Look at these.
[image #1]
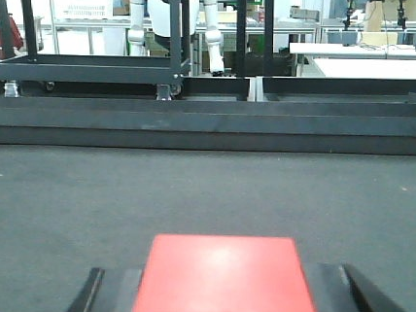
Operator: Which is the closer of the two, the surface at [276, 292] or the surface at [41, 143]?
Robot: surface at [276, 292]
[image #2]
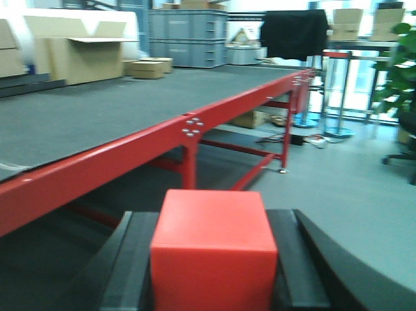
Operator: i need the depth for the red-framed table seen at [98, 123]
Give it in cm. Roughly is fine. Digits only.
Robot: 106
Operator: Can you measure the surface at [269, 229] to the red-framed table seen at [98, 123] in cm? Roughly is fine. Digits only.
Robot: 104
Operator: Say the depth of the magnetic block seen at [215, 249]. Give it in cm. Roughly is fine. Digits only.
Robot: 8
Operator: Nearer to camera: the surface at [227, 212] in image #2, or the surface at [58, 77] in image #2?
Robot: surface at [227, 212] in image #2
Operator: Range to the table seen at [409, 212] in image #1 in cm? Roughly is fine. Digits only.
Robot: 71
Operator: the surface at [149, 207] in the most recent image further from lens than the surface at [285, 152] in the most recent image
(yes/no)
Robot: No.
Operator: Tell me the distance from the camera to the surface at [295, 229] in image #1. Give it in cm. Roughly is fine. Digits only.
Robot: 66
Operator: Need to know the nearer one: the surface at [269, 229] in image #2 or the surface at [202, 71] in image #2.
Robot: surface at [269, 229] in image #2
